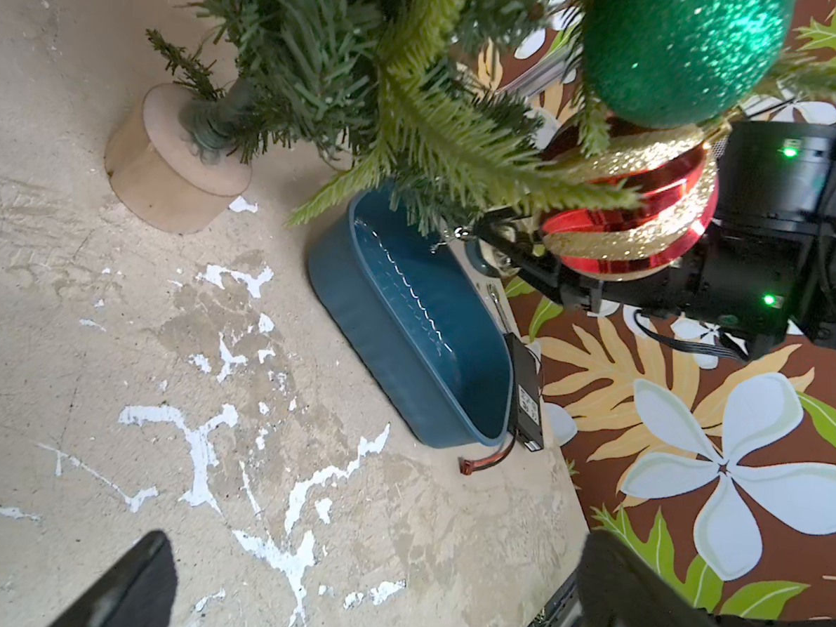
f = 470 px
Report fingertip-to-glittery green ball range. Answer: 0.159 m.
